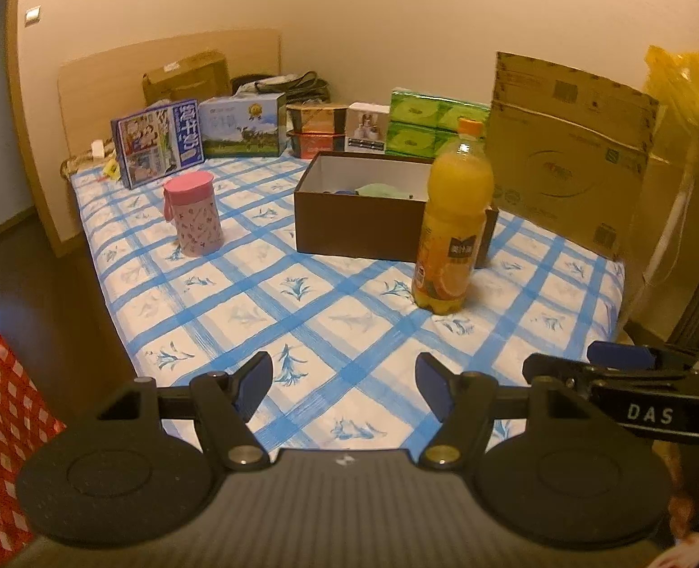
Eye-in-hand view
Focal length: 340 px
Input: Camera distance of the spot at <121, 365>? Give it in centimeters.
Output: around 99.5 centimeters
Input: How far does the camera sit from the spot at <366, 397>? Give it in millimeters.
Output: around 371 millimeters
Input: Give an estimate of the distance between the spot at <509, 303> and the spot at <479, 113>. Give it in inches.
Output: around 19.9 inches
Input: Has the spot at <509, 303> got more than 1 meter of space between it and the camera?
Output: no
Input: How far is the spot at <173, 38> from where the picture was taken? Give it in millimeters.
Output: around 1199 millimeters
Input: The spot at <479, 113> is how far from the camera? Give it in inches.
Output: around 28.2 inches
